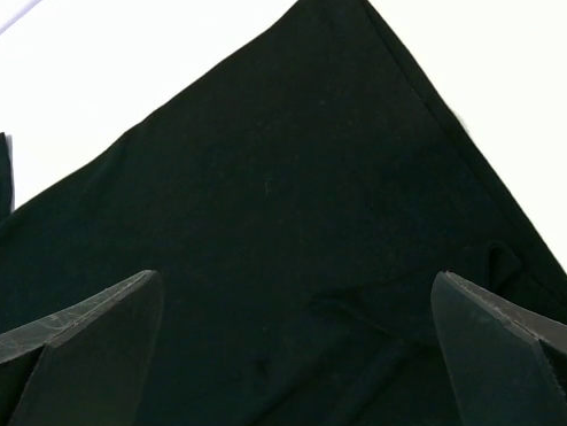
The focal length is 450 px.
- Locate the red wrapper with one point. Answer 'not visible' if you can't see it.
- not visible
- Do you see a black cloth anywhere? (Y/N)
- Y
